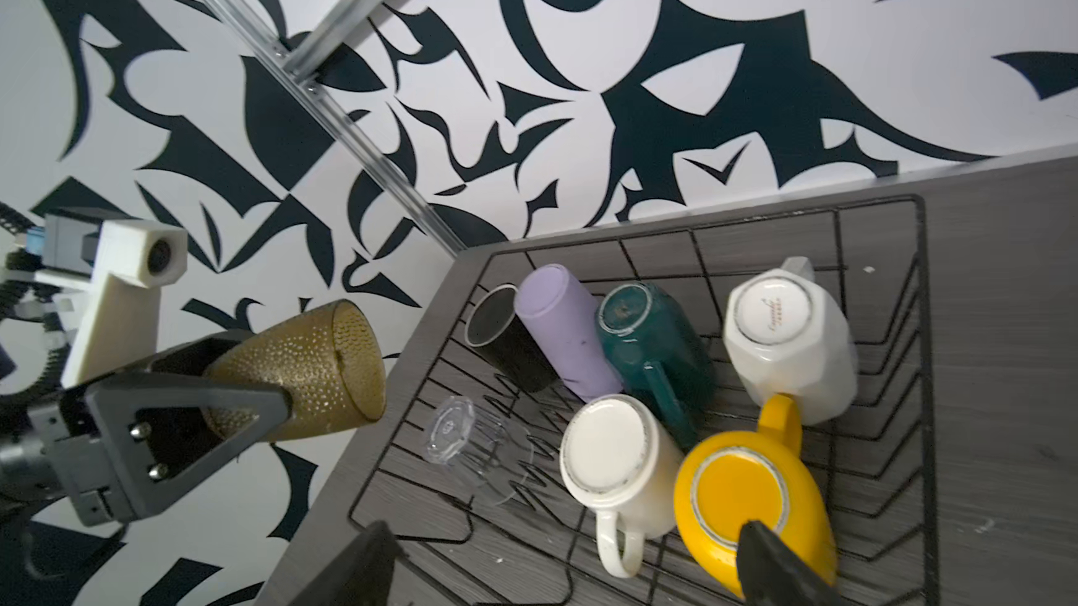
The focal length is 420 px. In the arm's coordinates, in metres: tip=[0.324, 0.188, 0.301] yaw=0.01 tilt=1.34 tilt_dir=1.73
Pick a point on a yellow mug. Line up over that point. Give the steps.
Yellow mug: pixel (744, 478)
Where the gripper would land: below the picture
Error right in the picture ≈ 0.020 m
Error up in the picture ≈ 0.073 m
Picture right, in the arm's axes = (cos(yaw), sin(yaw)) = (cos(0.01), sin(0.01)) = (1.000, 0.010)
Picture up, in the arm's axes = (-sin(yaw), cos(yaw)) = (-0.010, 1.000)
Move = error right × picture right + error up × picture up = 0.020 × (1.000, 0.010) + 0.073 × (-0.010, 1.000) = (0.019, 0.073) m
New position = tip + move = (0.324, 0.188) + (0.019, 0.073) = (0.343, 0.261) m
Distance to move = √(0.019² + 0.073²) = 0.075 m
Lined up already (within 0.02 m)? 0.075 ≥ 0.02, so no
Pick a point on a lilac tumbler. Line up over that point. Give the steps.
Lilac tumbler: pixel (554, 303)
Where the gripper would land: below the picture
Error right in the picture ≈ -0.085 m
Error up in the picture ≈ 0.234 m
Picture right, in the arm's axes = (cos(yaw), sin(yaw)) = (cos(0.01), sin(0.01)) = (1.000, 0.010)
Picture up, in the arm's axes = (-sin(yaw), cos(yaw)) = (-0.010, 1.000)
Move = error right × picture right + error up × picture up = -0.085 × (1.000, 0.010) + 0.234 × (-0.010, 1.000) = (-0.087, 0.233) m
New position = tip + move = (0.324, 0.188) + (-0.087, 0.233) = (0.237, 0.421) m
Distance to move = √((-0.087)² + 0.233²) = 0.249 m
Lined up already (within 0.02 m)? 0.249 ≥ 0.02, so no
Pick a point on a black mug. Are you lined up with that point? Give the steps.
Black mug: pixel (501, 339)
Where the gripper would land: below the picture
Error right in the picture ≈ -0.174 m
Error up in the picture ≈ 0.266 m
Picture right, in the arm's axes = (cos(yaw), sin(yaw)) = (cos(0.01), sin(0.01)) = (1.000, 0.010)
Picture up, in the arm's axes = (-sin(yaw), cos(yaw)) = (-0.010, 1.000)
Move = error right × picture right + error up × picture up = -0.174 × (1.000, 0.010) + 0.266 × (-0.010, 1.000) = (-0.177, 0.264) m
New position = tip + move = (0.324, 0.188) + (-0.177, 0.264) = (0.147, 0.452) m
Distance to move = √((-0.177)² + 0.264²) = 0.318 m
Lined up (within 0.02 m)? 0.318 ≥ 0.02, so no
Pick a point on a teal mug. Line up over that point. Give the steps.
Teal mug: pixel (653, 347)
Where the gripper would land: below the picture
Error right in the picture ≈ -0.016 m
Error up in the picture ≈ 0.181 m
Picture right, in the arm's axes = (cos(yaw), sin(yaw)) = (cos(0.01), sin(0.01)) = (1.000, 0.010)
Picture up, in the arm's axes = (-sin(yaw), cos(yaw)) = (-0.010, 1.000)
Move = error right × picture right + error up × picture up = -0.016 × (1.000, 0.010) + 0.181 × (-0.010, 1.000) = (-0.018, 0.181) m
New position = tip + move = (0.324, 0.188) + (-0.018, 0.181) = (0.306, 0.369) m
Distance to move = √((-0.018)² + 0.181²) = 0.182 m
Lined up already (within 0.02 m)? 0.182 ≥ 0.02, so no
